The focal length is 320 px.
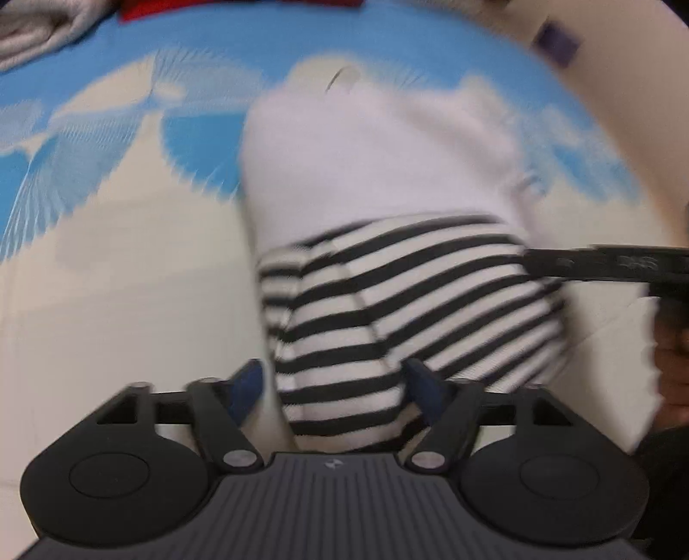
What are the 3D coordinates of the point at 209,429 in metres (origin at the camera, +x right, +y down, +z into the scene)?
(-0.032, 0.035, 0.069)

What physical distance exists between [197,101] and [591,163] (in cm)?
82.1

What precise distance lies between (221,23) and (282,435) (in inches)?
23.64

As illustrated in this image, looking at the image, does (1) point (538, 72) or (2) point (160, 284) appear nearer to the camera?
(2) point (160, 284)

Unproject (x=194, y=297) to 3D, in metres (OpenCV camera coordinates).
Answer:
(-0.097, 0.008, 0.201)

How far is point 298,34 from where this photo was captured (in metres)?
0.412

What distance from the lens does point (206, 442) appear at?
2.49 inches

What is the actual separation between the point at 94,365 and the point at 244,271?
12.7 centimetres

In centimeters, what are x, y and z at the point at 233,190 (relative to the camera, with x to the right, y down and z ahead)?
(-8.7, -7.8, 24.5)

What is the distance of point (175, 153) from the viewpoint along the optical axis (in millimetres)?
247

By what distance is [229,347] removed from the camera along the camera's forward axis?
194mm

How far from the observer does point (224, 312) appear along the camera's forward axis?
20.3cm

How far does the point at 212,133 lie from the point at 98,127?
0.136 meters

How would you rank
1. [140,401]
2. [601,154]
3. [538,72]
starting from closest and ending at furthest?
[140,401]
[601,154]
[538,72]

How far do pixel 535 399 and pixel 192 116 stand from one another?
0.352 meters

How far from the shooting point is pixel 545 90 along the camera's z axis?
26.60 inches

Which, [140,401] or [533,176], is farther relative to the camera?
[533,176]

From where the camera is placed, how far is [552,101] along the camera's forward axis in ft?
2.126

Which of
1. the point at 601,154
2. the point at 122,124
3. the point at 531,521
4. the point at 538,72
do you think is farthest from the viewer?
the point at 538,72

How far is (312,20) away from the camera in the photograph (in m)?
0.452

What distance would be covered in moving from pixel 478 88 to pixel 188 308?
61.8cm

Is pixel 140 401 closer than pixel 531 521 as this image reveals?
No

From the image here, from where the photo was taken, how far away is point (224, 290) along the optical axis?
0.687 ft
